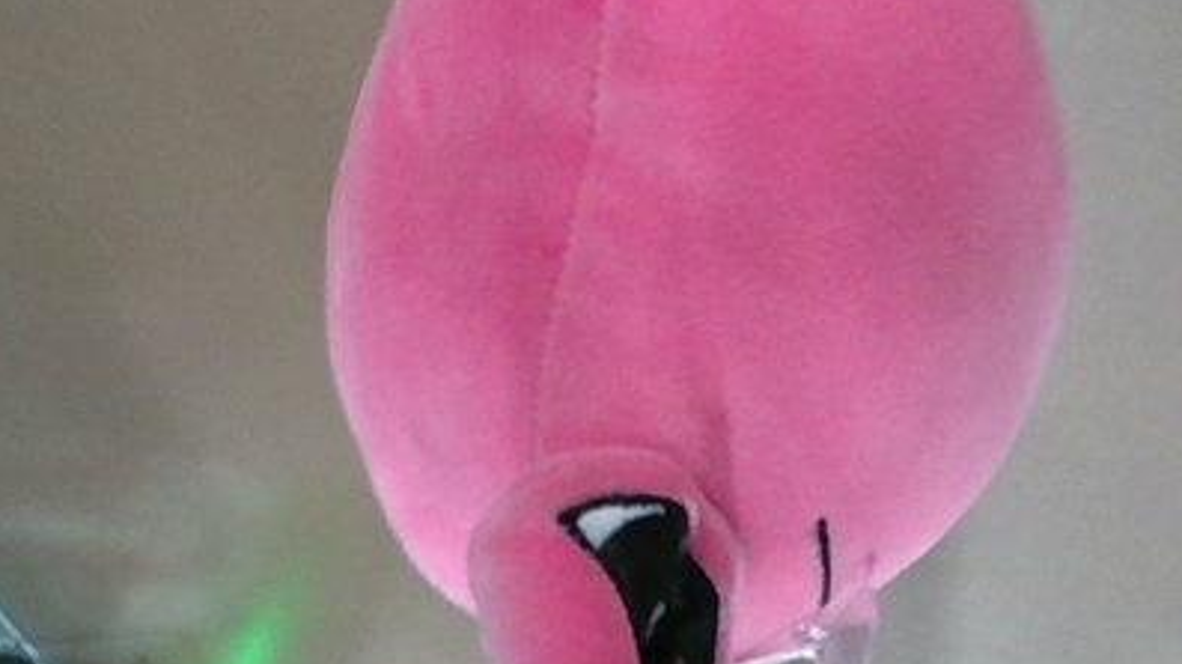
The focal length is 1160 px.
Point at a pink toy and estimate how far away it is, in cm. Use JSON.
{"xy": [701, 227], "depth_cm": 17.0}
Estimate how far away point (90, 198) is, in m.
0.656
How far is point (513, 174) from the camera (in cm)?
17.2
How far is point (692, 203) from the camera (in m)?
0.170
